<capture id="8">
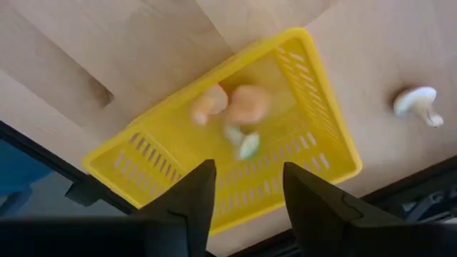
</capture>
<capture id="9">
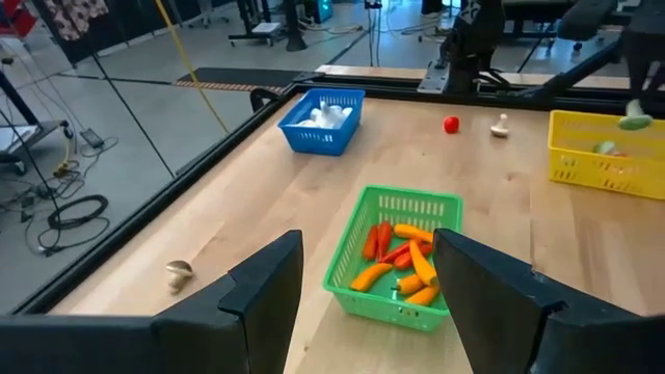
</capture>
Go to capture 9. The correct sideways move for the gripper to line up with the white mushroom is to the left.
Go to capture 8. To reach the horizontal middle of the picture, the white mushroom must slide left.
